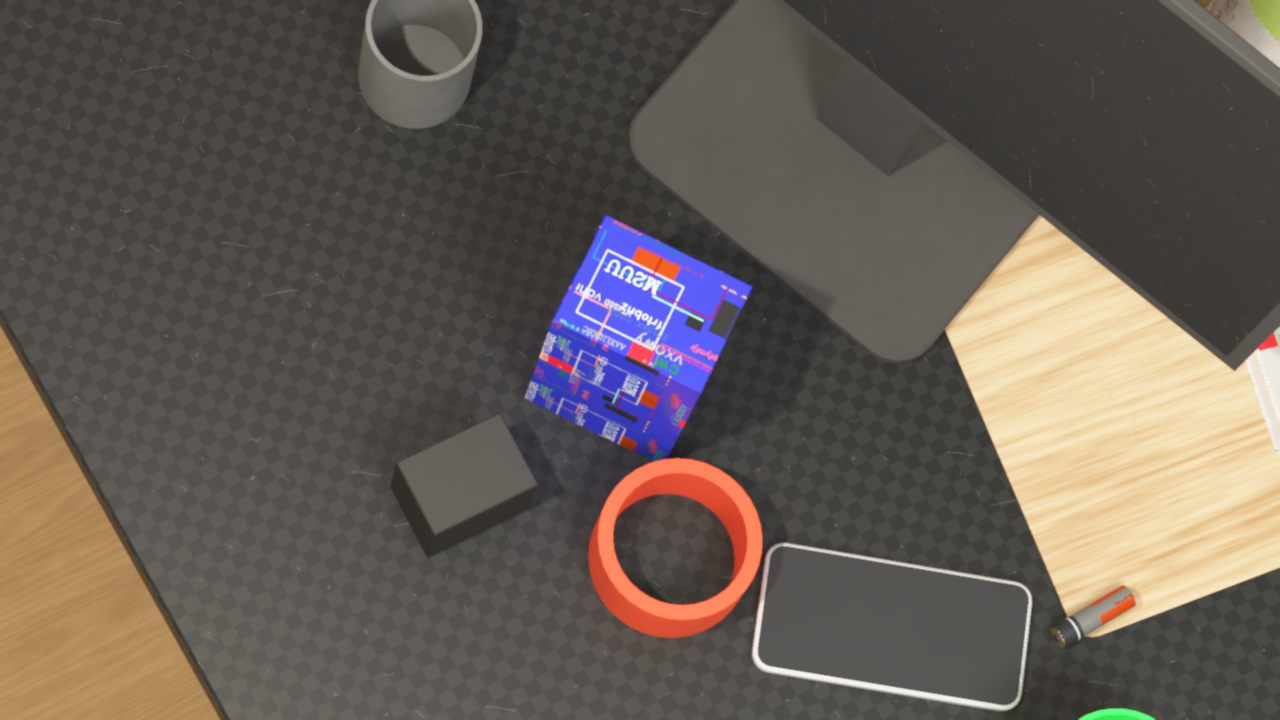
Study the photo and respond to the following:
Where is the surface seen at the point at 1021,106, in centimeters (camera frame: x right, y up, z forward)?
(20.2, 13.5, 201.9)

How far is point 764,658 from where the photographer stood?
7.059 ft

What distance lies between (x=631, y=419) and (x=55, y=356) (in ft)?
1.082

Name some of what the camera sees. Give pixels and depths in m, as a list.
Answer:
- box [635, 339]: 2.038 m

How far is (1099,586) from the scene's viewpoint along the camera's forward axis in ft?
7.204

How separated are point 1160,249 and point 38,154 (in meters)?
0.645

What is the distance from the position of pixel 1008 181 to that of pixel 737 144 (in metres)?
0.196

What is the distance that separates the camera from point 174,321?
2.172 metres

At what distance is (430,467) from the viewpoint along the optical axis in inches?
82.97

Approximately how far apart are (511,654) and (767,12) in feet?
1.368

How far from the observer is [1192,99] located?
74.09 inches

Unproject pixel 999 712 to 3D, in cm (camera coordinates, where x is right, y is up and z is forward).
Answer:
(20.5, -20.1, 216.8)

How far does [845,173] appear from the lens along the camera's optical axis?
223.6cm

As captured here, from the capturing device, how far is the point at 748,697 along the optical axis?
7.062ft

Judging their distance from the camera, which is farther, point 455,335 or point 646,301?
point 455,335

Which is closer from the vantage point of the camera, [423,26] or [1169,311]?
[1169,311]

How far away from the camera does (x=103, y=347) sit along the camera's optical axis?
2162 millimetres
